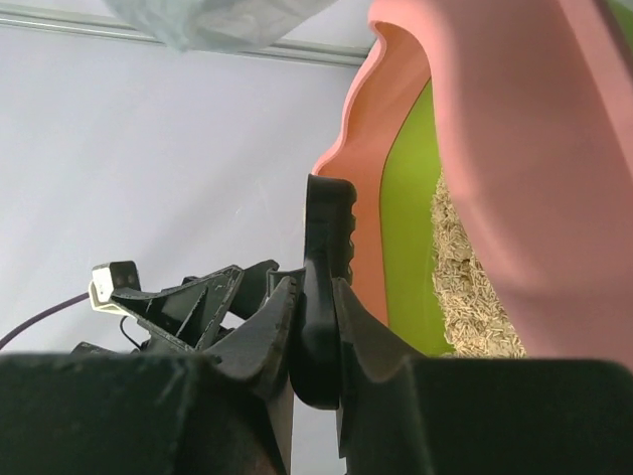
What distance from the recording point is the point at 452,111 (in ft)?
0.509

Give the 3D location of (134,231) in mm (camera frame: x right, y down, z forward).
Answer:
(-338, -10, 727)

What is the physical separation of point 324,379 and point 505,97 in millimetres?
132

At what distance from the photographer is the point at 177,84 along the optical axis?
0.757 m

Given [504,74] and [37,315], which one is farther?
[37,315]

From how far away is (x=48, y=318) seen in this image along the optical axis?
0.696m

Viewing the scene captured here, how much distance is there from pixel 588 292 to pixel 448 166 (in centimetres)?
6.4

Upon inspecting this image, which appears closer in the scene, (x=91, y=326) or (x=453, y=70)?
(x=453, y=70)

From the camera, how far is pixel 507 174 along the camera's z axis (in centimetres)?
14.2

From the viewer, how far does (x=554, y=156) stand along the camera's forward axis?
0.145 meters

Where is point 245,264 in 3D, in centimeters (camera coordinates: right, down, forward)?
(-13.9, 5.2, 76.5)

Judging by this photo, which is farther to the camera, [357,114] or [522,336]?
[357,114]

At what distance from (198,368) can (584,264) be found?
0.138 meters

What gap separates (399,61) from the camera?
0.270 meters

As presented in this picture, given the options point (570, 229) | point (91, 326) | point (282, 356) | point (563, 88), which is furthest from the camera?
point (91, 326)

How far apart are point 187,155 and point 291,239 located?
256 mm

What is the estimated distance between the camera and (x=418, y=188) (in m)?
0.409

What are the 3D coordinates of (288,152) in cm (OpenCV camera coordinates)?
(-5.7, -17.2, 79.4)

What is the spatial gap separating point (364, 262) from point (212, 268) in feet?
1.451

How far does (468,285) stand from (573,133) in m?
0.191

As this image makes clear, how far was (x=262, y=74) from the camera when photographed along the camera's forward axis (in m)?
0.791

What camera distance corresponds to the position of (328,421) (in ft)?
2.553

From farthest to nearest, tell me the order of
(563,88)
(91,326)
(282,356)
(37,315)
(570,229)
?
(91,326) > (37,315) > (563,88) > (570,229) > (282,356)
